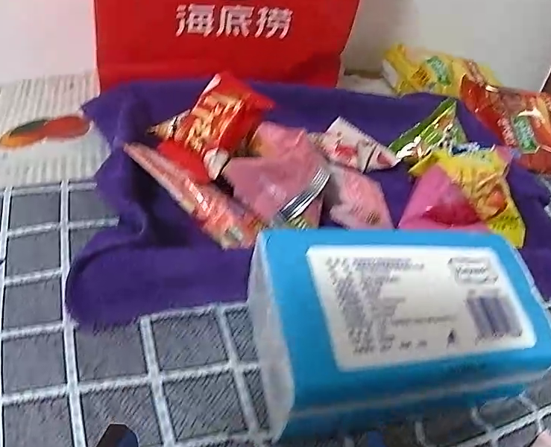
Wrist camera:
The estimated depth of point 469,249 from the camera is 239 mm.
Of point 249,252 and point 364,399, nearest the camera position is point 364,399.
Along the camera's viewing axis, point 183,271 is 232 mm out.
Relative to the camera, point 493,440 sits at a depth of 216 mm.
Point 452,286 is at a depth of 217 mm.
